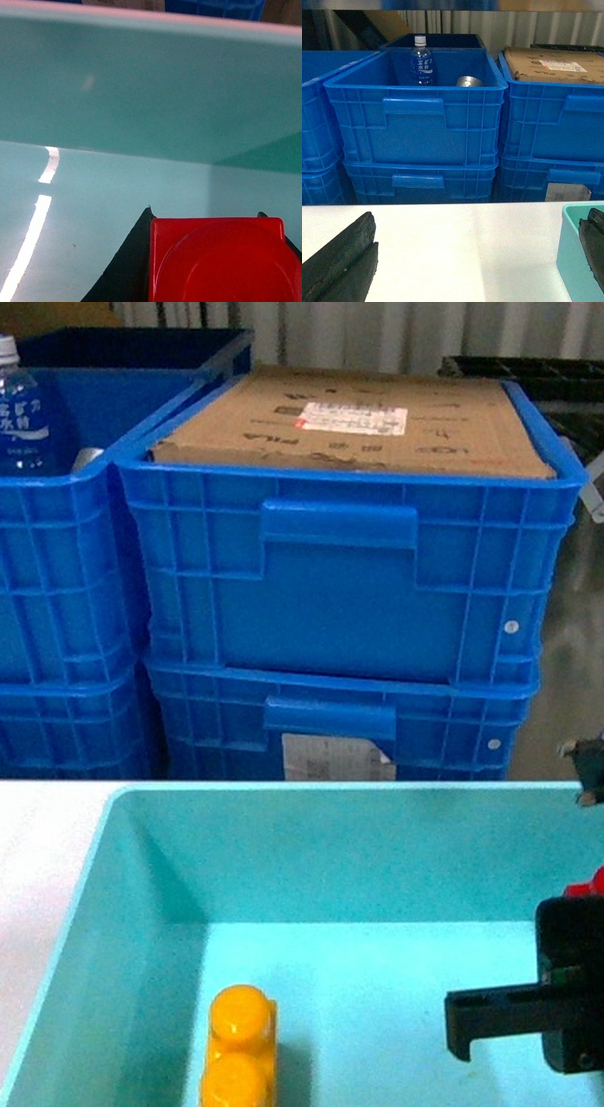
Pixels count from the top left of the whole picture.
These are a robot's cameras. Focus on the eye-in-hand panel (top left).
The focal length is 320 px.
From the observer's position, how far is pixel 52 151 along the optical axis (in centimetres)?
20.0

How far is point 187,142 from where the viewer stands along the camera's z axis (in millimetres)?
171

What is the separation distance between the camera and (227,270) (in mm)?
62

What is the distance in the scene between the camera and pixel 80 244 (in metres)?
0.175

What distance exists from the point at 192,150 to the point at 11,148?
0.112 metres

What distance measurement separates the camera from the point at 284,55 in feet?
0.344

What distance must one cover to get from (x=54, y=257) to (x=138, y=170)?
0.216 ft

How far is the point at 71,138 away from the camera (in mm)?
187

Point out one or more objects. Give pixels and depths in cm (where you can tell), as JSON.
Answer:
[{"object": "box", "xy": [155, 77]}, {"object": "red block", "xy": [227, 275], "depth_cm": 6.2}]

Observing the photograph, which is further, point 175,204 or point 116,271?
point 175,204

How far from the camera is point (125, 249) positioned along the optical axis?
77mm

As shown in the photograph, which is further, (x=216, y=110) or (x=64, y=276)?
(x=64, y=276)

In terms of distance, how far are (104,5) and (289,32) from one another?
29.1cm

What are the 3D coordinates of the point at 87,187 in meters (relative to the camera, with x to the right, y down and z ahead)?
(-0.037, 0.021, 0.189)

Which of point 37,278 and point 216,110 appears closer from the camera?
point 216,110

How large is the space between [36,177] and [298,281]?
16.5 centimetres

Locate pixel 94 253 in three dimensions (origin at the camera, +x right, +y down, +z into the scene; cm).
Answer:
(-3.0, 5.5, 17.3)

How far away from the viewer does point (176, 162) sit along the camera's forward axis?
7.55 inches
